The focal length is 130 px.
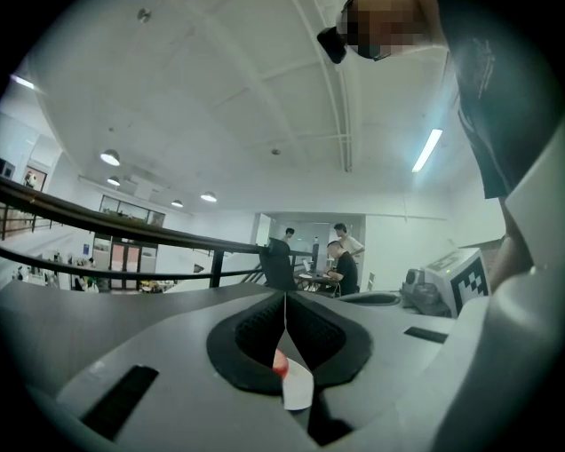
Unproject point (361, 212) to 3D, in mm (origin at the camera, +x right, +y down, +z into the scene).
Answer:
(2035, -344, 3172)

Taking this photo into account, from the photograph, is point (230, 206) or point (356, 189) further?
point (230, 206)

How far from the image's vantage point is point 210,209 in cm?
527.7

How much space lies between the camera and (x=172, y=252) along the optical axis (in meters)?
5.536

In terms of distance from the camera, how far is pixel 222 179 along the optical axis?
16.291ft

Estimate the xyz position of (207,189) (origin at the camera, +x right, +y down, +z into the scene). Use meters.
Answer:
(-3.397, -1.648, 5.511)

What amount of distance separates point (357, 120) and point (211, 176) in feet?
16.397

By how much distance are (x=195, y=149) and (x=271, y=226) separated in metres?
4.031

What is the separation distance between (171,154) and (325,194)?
5.044 m

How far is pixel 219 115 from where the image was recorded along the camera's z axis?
2297 mm

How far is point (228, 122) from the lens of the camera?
2.486m

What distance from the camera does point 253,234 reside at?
15.545 feet

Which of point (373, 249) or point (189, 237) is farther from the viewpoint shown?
point (373, 249)

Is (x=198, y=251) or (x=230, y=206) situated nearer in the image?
(x=230, y=206)

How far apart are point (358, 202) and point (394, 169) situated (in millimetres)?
1505

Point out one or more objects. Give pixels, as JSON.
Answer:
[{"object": "apple", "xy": [280, 361]}]

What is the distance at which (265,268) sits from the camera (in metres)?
1.050

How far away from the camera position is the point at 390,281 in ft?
8.718
